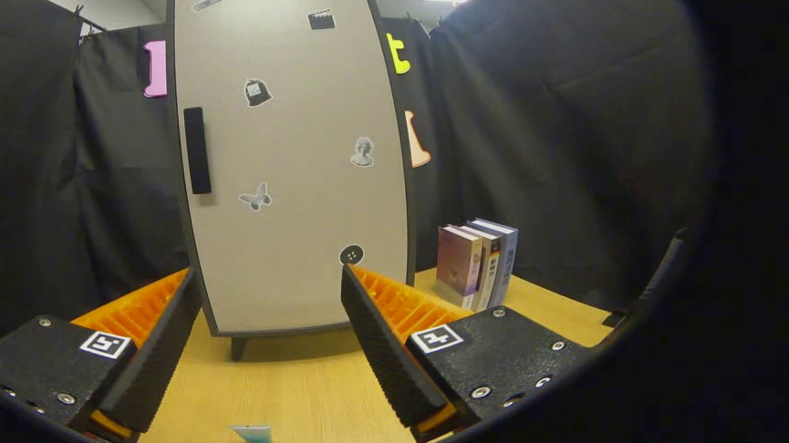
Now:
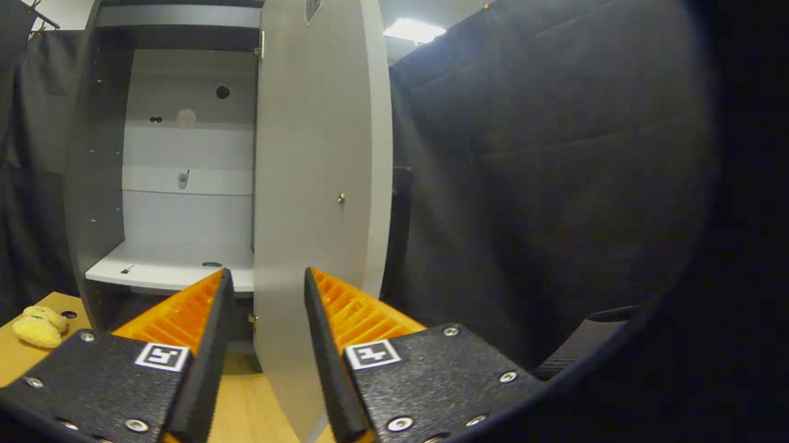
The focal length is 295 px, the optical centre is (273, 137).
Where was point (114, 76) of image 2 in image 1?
hidden
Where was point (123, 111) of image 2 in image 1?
hidden
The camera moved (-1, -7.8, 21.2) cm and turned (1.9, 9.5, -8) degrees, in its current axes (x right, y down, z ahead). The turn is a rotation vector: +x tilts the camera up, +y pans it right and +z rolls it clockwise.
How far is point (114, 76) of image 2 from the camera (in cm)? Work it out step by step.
In image 1: hidden, so can't triangulate
Depth by eye ≈ 61.1 cm
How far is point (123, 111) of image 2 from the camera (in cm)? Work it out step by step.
In image 1: hidden, so can't triangulate
Depth by eye ≈ 69.8 cm
